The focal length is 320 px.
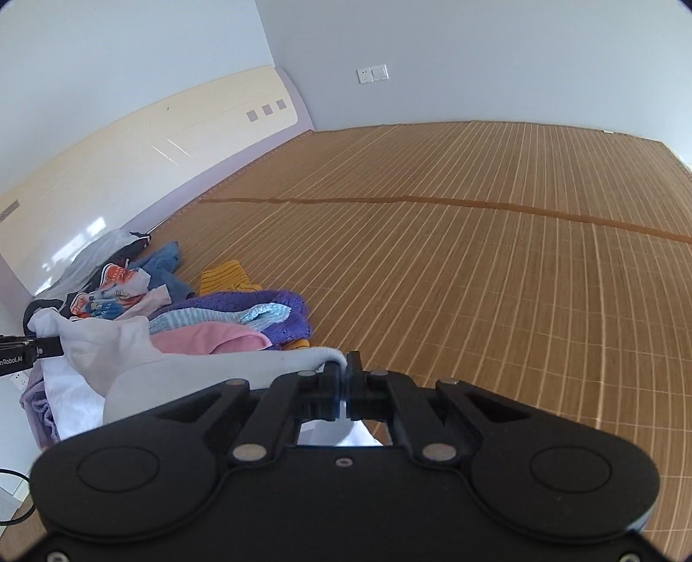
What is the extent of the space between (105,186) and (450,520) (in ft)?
4.52

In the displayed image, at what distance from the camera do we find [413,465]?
5.4 cm

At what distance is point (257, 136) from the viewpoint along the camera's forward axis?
140.9 cm

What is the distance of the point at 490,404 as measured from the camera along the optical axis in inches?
3.07

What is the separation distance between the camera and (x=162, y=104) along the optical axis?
104.1 centimetres

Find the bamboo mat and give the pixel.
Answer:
[475, 259]

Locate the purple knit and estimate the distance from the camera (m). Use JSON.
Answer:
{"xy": [294, 328], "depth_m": 0.439}

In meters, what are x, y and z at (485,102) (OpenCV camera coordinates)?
(0.541, -0.714, 1.021)

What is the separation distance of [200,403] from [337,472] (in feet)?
0.15

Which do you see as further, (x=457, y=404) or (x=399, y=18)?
(x=399, y=18)

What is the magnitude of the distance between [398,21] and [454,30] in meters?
0.24

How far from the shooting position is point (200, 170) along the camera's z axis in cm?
124.2

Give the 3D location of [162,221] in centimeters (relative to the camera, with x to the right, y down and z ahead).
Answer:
(-73.1, -25.9, 112.8)

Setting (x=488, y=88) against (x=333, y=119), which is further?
(x=333, y=119)

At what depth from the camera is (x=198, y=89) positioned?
1139 mm

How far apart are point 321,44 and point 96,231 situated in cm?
129.1

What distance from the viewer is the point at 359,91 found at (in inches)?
50.79

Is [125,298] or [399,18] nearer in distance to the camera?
[125,298]

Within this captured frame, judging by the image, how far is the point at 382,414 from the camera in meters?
0.10
